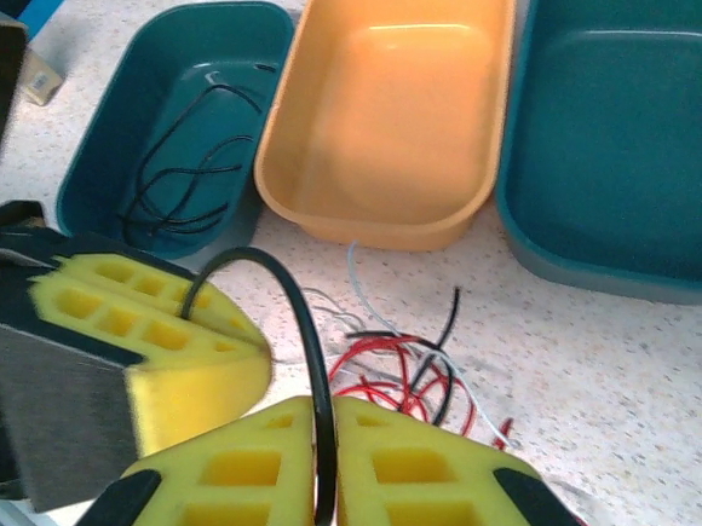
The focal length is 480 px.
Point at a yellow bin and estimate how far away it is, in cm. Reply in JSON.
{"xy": [378, 155], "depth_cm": 39.0}
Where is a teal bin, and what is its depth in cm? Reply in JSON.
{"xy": [598, 190], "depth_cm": 33.2}
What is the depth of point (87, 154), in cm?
39.9
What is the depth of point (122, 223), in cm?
42.9
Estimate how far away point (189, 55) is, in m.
0.473
